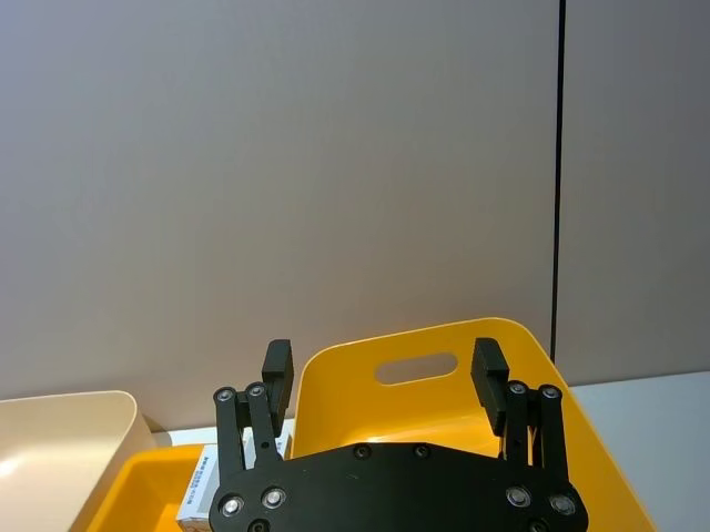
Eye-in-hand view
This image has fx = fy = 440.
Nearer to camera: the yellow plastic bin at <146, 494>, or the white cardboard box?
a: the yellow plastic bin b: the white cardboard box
b
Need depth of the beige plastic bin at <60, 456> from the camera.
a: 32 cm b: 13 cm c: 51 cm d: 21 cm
c
